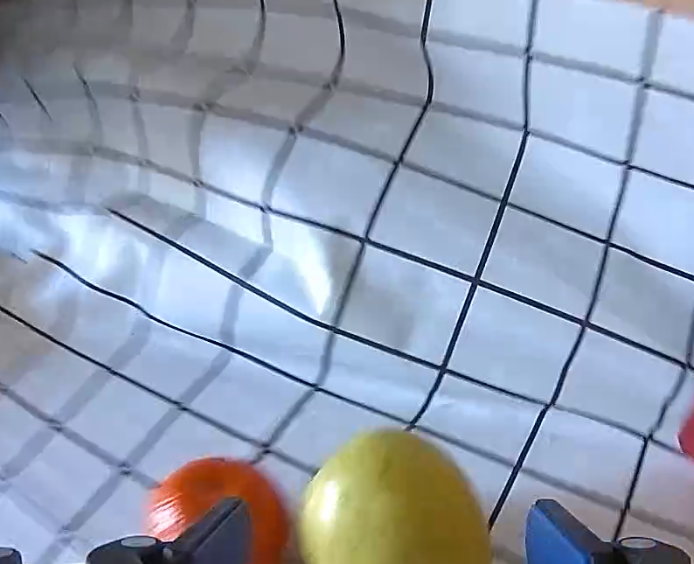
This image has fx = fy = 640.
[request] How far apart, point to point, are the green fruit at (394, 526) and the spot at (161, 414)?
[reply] Approx. 13.8 cm.
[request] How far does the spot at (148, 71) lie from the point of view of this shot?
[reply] Approx. 30.8 cm.
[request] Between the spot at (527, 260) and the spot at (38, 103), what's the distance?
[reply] Approx. 28.4 cm.
